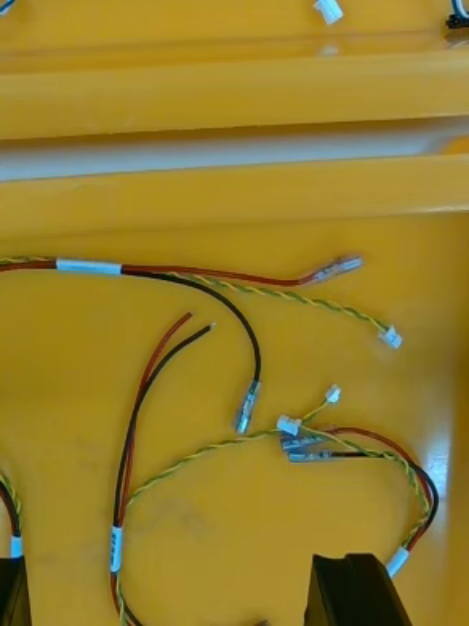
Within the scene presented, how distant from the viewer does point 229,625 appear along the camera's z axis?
0.966 feet

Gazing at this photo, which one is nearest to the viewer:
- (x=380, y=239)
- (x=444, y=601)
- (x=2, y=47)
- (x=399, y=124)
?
(x=399, y=124)

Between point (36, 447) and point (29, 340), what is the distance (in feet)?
0.156

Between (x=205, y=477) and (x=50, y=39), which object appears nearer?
(x=50, y=39)

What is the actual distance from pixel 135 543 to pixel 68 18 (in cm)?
20.9

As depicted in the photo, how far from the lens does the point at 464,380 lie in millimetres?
254

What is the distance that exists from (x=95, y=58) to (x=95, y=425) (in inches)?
5.41

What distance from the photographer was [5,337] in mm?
230

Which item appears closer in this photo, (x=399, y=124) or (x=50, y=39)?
(x=399, y=124)

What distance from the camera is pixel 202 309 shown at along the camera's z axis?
0.763ft

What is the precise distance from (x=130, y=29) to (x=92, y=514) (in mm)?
191

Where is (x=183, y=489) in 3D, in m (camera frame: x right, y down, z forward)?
(-0.021, 0.072, 0.263)

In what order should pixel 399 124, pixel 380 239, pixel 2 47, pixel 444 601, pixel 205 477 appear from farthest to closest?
pixel 444 601, pixel 205 477, pixel 380 239, pixel 2 47, pixel 399 124

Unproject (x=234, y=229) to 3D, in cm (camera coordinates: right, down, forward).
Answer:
(0.0, -2.9, 22.1)

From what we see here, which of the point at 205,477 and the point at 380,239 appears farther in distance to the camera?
the point at 205,477

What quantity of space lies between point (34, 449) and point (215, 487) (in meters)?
0.075

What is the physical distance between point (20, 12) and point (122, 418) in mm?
151

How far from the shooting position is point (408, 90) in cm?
14.7

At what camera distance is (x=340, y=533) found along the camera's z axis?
0.278 metres

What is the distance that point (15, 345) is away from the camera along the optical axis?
232 mm

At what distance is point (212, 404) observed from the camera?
24.9 cm

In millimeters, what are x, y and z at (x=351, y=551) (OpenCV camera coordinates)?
(49, 102, 283)

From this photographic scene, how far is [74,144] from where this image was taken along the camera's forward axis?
0.507ft
